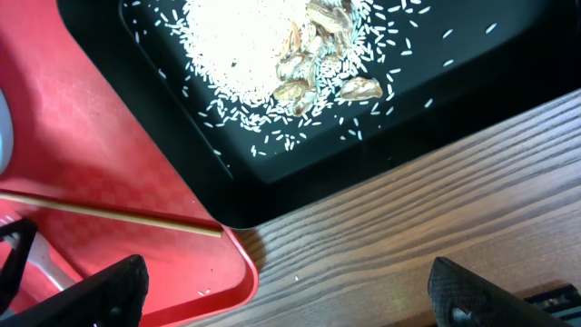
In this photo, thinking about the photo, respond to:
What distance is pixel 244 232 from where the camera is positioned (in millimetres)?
266

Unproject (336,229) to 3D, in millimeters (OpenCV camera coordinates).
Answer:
(42, 58, 255)

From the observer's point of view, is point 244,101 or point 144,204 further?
point 144,204

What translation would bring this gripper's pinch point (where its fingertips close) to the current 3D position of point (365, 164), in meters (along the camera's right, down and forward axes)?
(0.053, -0.033, 0.105)

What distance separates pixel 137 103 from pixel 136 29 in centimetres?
5.2

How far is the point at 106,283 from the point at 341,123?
6.77 inches

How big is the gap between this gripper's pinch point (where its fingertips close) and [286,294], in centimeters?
22.3

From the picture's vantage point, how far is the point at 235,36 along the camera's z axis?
0.630 feet

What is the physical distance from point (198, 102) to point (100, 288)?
0.165 metres

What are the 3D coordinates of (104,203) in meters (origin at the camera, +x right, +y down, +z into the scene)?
(-0.168, 0.037, 0.268)

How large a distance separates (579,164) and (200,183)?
27.3 cm

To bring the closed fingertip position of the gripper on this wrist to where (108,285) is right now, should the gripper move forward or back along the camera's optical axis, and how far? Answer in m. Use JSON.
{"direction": "back", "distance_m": 0.020}

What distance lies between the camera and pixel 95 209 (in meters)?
0.273

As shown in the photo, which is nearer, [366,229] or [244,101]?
[244,101]

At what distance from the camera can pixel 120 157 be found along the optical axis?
0.806 feet

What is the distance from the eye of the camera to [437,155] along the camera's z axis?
21.7cm

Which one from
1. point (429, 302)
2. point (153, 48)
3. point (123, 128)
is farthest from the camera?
point (429, 302)

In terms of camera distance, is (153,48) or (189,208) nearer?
(153,48)

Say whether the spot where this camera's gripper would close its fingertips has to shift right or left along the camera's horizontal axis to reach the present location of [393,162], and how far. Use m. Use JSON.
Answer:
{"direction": "right", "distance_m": 0.068}

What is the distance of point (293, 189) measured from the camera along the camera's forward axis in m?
0.223

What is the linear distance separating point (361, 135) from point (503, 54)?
9.9 centimetres

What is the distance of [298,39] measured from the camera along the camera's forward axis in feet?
0.607

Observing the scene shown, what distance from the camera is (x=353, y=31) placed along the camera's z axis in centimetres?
18.3

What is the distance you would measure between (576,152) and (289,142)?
7.97 inches

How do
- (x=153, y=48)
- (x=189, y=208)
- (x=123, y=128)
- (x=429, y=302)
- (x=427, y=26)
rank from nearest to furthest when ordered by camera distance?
(x=427, y=26)
(x=153, y=48)
(x=123, y=128)
(x=189, y=208)
(x=429, y=302)

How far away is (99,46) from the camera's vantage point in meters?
0.180

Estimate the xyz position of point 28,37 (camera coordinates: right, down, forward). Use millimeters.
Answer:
(-187, -90, 210)
